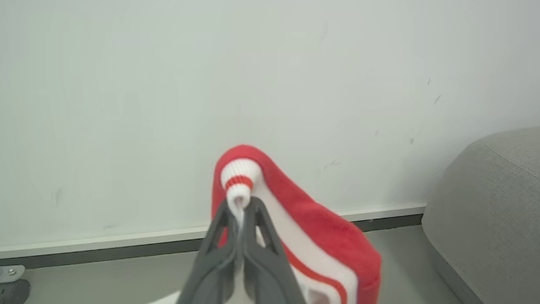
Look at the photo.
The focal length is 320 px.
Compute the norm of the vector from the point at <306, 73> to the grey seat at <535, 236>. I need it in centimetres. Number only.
43.5

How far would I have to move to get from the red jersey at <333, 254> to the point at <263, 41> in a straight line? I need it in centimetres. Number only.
49.6

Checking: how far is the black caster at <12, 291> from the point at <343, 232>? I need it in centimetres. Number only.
71.9

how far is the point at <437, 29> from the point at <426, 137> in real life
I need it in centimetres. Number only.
21.9

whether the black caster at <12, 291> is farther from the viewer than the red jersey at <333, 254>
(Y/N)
Y

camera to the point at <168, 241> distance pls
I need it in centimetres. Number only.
68.4

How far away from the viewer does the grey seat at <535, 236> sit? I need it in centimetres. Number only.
45.3

